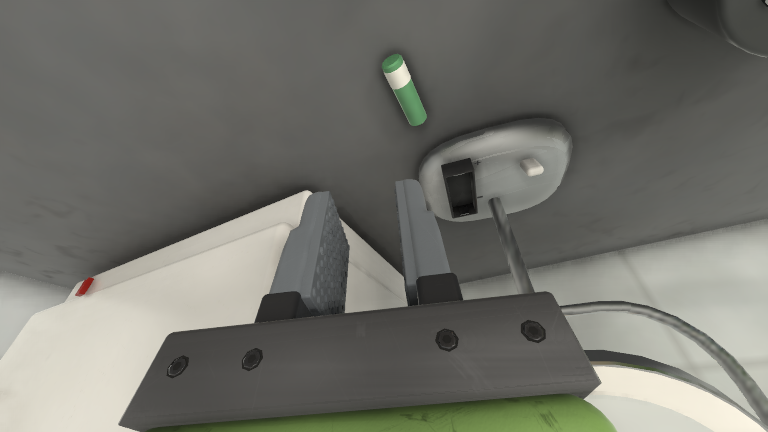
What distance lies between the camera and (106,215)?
29.9 cm

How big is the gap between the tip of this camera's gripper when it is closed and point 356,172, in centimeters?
13.8

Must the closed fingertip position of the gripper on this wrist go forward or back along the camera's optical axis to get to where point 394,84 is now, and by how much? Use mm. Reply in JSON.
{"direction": "forward", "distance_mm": 50}

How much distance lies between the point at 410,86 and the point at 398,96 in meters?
0.010

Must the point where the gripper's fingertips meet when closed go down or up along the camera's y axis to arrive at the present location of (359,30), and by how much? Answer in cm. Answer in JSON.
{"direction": "up", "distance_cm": 11.2}

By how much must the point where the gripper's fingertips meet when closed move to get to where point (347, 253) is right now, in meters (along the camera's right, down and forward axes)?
(-0.011, 0.018, 0.005)

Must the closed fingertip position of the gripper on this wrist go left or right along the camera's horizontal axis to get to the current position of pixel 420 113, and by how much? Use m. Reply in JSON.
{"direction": "right", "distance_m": 0.033}

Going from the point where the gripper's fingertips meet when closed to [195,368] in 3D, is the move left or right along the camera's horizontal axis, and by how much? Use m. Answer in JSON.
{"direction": "left", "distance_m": 0.036}

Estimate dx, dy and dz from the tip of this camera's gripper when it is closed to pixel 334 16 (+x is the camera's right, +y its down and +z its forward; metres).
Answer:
(-0.022, -0.116, 0.030)

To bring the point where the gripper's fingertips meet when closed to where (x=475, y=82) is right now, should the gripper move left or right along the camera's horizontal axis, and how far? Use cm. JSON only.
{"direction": "right", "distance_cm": 7.1}

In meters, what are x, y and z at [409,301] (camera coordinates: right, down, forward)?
(0.008, 0.026, 0.085)

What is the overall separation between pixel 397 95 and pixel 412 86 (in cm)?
1.1

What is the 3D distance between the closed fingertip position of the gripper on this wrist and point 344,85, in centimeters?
11.3

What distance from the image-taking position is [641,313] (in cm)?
18.3

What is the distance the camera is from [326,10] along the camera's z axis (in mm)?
159

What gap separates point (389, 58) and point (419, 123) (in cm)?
4.8

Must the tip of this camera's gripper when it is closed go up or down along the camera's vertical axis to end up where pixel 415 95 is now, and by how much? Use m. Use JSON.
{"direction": "up", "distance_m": 0.083}

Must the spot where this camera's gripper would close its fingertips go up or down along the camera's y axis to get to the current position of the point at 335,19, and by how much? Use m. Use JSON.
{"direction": "up", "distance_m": 0.115}

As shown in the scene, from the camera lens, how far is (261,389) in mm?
57

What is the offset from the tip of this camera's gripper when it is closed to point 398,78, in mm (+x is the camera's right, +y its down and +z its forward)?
(16, -88, 46)
